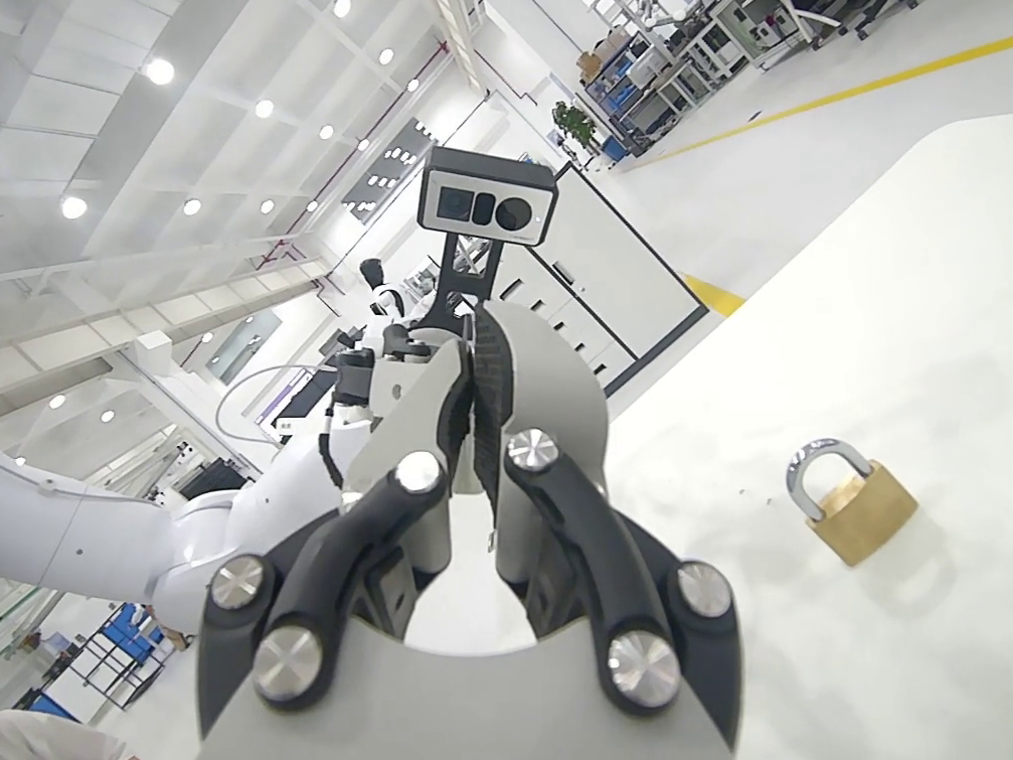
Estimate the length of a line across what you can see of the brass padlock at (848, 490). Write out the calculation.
True size ≈ 4.4 cm
Endpoints: (811, 527), (878, 462)
Size in pixels = √((878 - 811)² + (527 - 462)²) = 93 px
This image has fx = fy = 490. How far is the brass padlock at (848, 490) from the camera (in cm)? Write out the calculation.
Depth = focal length × true size / size in pixels = 490 × 4.4 / 93 = 23.2 cm
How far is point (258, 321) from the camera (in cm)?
578.6
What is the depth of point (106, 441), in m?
4.99
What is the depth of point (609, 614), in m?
0.06
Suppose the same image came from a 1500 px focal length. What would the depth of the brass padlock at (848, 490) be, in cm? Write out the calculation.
Depth = focal length × true size / size in pixels = 1500 × 4.4 / 93 = 71.0 cm
